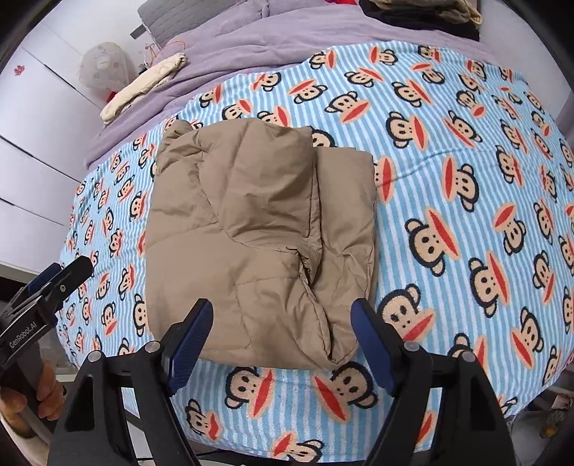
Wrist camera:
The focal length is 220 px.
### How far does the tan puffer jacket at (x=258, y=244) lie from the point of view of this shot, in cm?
19.8 centimetres

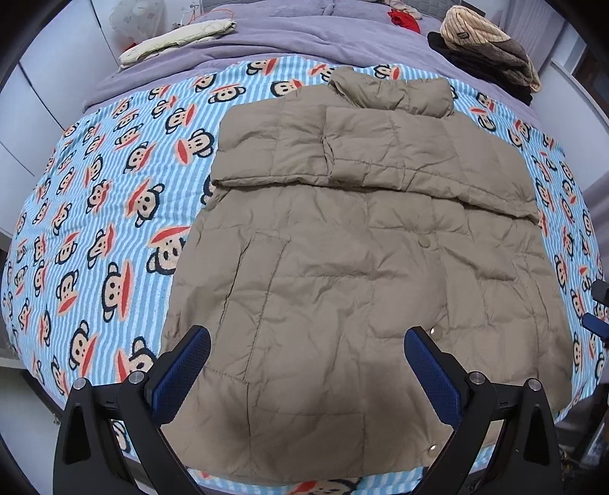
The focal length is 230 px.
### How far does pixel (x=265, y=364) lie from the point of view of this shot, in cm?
19.4 centimetres

